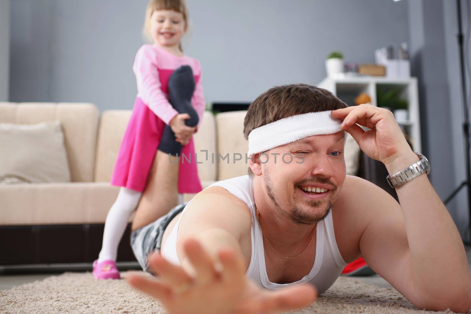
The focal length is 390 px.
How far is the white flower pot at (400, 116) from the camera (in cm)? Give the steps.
Endpoints: (394, 115), (408, 115)
Physical span: about 13.8 cm
Apparent span = 408 - 394 = 14 px
Depth = focal length * physical span / apparent span = 390 * 13.8 / 14 = 384.4 cm
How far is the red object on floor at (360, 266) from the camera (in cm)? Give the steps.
Endpoints: (341, 273), (375, 273)
Physical span: about 16.1 cm
Apparent span = 375 - 341 = 34 px
Depth = focal length * physical span / apparent span = 390 * 16.1 / 34 = 184.7 cm
